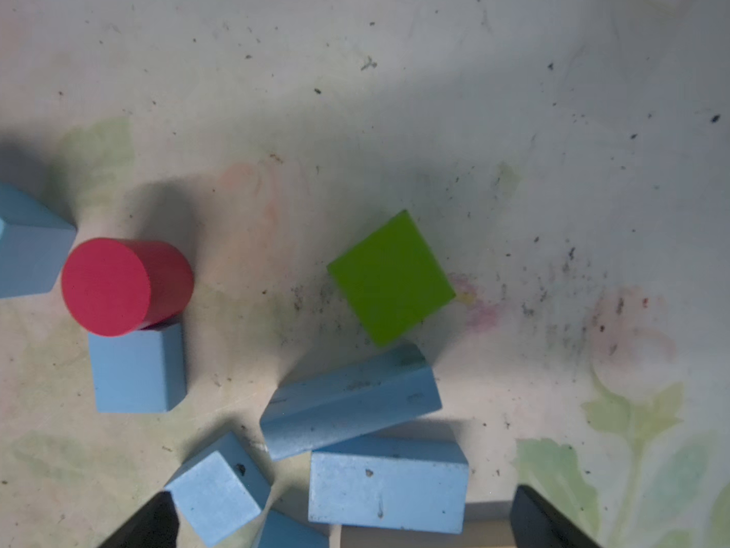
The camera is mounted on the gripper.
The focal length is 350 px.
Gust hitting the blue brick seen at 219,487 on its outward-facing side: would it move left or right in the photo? Right.
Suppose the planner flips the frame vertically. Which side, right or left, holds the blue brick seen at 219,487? Left.
